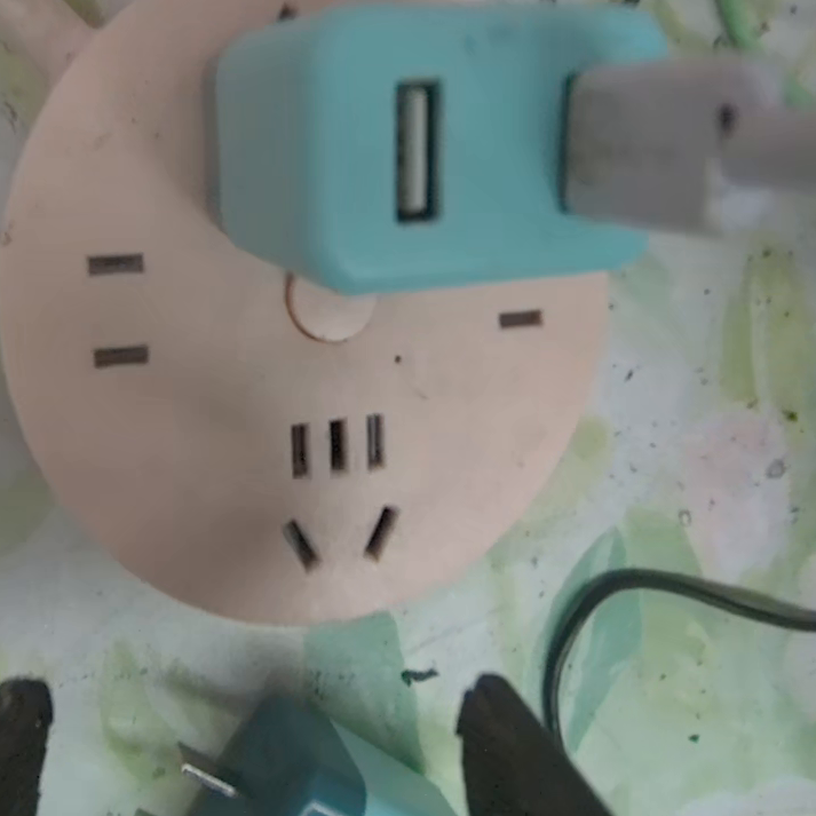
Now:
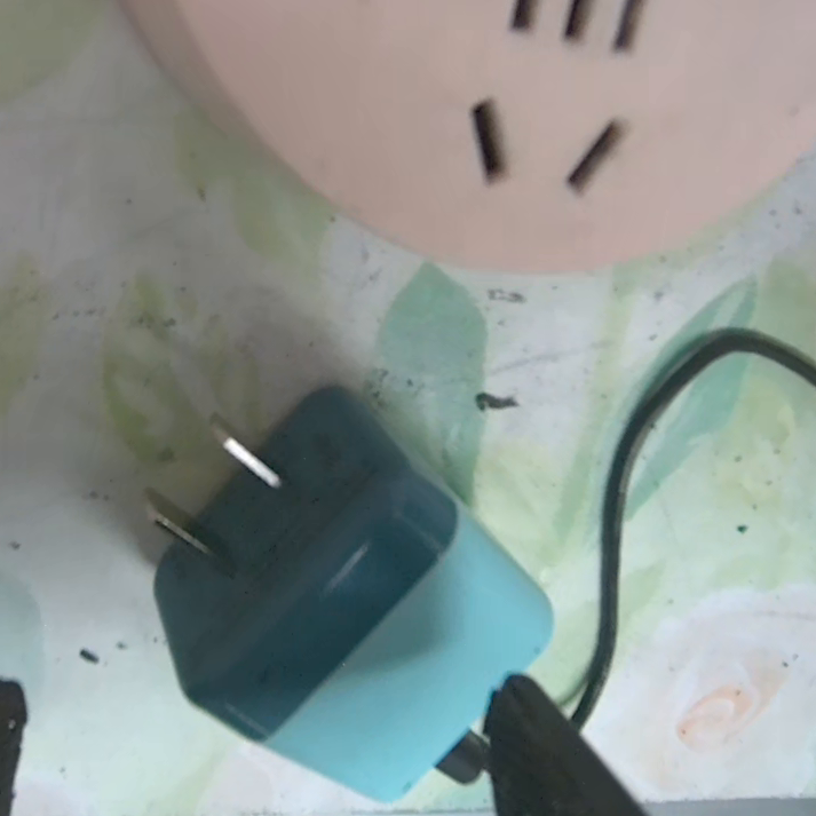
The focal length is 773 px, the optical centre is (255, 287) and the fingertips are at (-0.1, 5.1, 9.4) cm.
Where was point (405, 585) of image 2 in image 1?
out of view
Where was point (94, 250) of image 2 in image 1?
[81, 632]
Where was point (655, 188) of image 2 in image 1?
[431, 540]
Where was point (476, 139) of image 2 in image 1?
[293, 544]
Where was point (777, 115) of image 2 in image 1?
[507, 469]
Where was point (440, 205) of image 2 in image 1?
[278, 594]
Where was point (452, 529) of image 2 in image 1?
[362, 808]
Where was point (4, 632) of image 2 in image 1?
out of view
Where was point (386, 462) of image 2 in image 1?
[303, 763]
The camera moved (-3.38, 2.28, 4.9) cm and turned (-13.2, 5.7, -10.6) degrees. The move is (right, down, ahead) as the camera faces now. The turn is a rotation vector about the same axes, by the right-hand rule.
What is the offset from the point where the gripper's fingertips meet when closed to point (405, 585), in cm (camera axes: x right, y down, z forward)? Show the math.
Match in image 1: out of view, so can't triangulate
Depth by eye ≈ 9.9 cm
Right of the camera ≈ 1.9 cm
Down from the camera ≈ 3.6 cm
From the fingertips = (right, down, depth) - fingertips = (1.9, 3.6, 9.9) - (-0.1, 5.1, 9.4) = (2.0, -1.5, 0.5) cm
Between the fingers? maybe
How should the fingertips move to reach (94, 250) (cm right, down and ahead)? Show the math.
Match in image 1: (81, 632)
Lens distortion: small, but non-square pixels can throw off triangulation
Depth by eye ≈ 10.0 cm
Right of the camera = (x - centre x) * depth / focal length = (94 - 255) * 10.0 / 773 = -2.1 cm
Down from the camera = (y - centre y) * depth / focal length = (250 - 287) * 10.0 / 773 = -0.5 cm
From the fingertips = (right, down, depth) - fingertips = (-2.1, -0.5, 10.0) - (-0.1, 5.1, 9.4) = (-2.0, -5.6, 0.6) cm
Between the fingers? no
